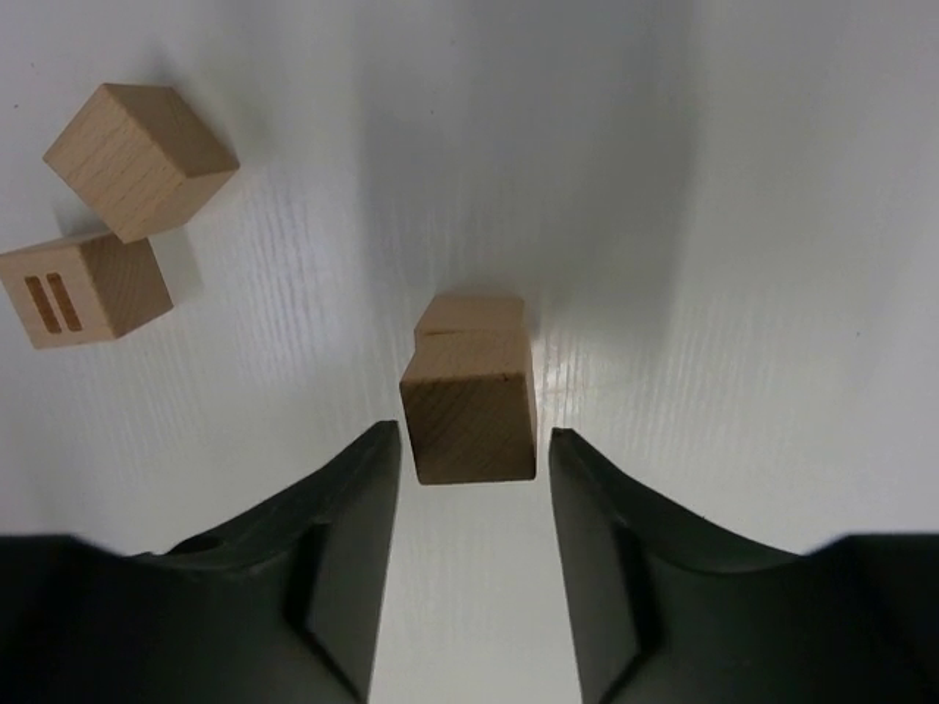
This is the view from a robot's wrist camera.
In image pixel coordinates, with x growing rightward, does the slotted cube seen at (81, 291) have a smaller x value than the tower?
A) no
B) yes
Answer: B
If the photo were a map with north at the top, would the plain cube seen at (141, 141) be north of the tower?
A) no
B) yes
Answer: B
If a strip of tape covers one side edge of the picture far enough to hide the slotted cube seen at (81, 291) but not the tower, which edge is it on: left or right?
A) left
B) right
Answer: A
